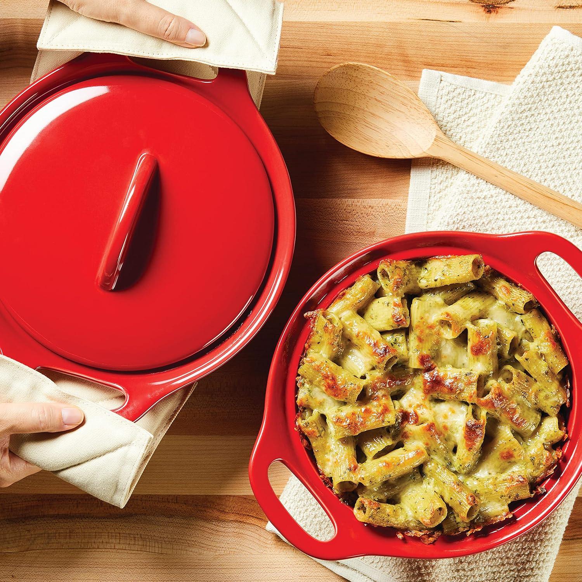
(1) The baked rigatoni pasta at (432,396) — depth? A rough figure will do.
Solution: Roughly 60 cm.
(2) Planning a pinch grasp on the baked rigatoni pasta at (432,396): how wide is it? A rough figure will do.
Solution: Approximately 20 cm.
